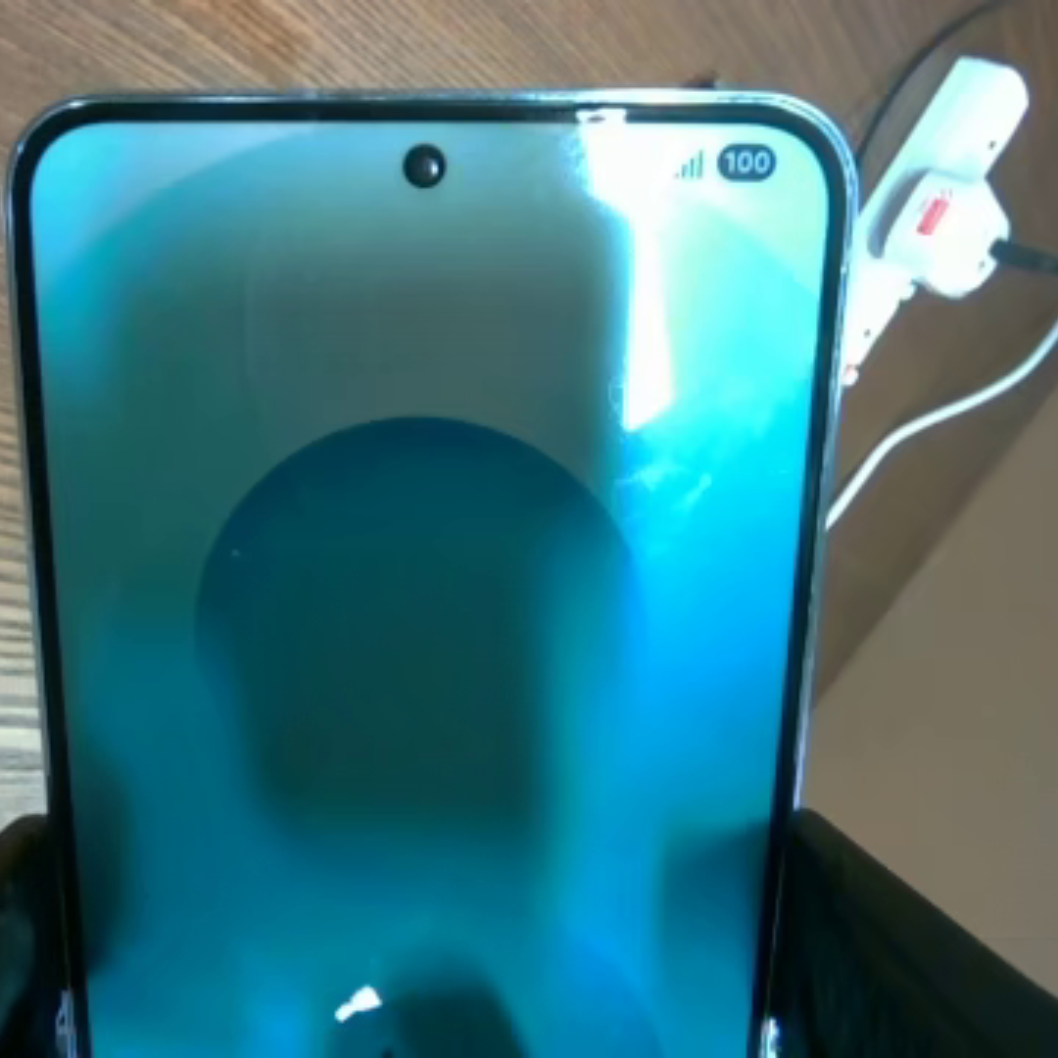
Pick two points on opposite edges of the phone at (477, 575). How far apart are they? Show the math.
Physical size ~ 6.9 cm
Edges: (34, 580), (816, 572)
Size in the image = sqrt((816 - 34)**2 + (580 - 572)**2) = 782 px
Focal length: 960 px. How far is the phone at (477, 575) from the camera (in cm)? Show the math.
Depth = focal length * physical size / size in the image = 960 * 6.9 / 782 = 8.5 cm
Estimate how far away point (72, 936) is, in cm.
9.1
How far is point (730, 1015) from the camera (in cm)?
9.1
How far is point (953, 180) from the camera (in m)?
0.446
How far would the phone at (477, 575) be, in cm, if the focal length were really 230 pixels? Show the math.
Depth = focal length * physical size / size in the image = 230 * 6.9 / 782 = 2.0 cm
